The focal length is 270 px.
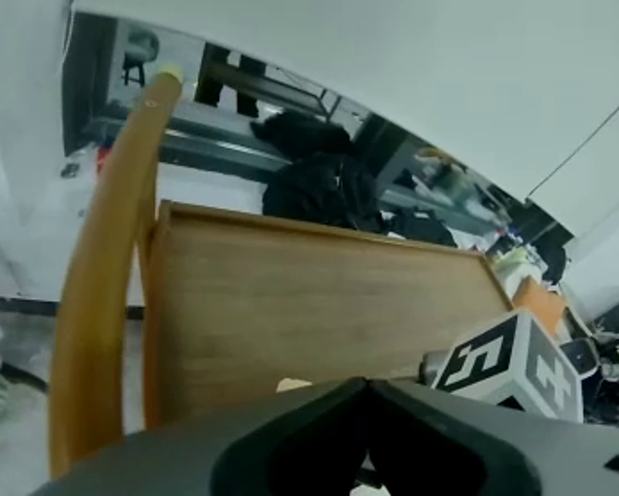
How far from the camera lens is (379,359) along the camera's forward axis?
292mm

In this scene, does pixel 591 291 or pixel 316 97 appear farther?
pixel 591 291

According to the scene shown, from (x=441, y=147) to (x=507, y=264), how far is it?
832mm

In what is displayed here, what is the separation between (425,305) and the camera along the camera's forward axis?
0.38m

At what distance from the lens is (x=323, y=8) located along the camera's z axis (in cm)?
42.1

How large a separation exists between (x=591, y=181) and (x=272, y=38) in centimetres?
190.1

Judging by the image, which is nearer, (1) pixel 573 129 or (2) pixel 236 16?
(2) pixel 236 16

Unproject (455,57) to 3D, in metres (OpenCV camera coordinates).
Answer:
(0.341, -0.476, 0.520)

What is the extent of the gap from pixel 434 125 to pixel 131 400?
0.98m

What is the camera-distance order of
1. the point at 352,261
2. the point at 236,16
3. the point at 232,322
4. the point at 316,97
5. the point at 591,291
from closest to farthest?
the point at 232,322 → the point at 352,261 → the point at 236,16 → the point at 316,97 → the point at 591,291

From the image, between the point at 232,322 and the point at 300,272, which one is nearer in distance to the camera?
the point at 232,322

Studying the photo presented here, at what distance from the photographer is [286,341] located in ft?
0.86

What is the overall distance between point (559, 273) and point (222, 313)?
2.77 meters

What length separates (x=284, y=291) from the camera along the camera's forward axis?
29.3 cm

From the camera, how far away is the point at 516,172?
0.90m

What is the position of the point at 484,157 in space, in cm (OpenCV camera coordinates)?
(61.5, -33.1, 81.2)

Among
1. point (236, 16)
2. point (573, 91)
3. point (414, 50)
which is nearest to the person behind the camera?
point (236, 16)

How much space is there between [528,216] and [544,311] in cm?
96.5

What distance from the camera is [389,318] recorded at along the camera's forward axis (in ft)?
1.10

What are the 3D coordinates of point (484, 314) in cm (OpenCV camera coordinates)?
(32.8, 13.0, 43.6)

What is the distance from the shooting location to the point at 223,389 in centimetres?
21.0

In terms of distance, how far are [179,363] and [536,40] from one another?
1.01 metres

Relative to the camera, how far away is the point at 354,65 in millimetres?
523
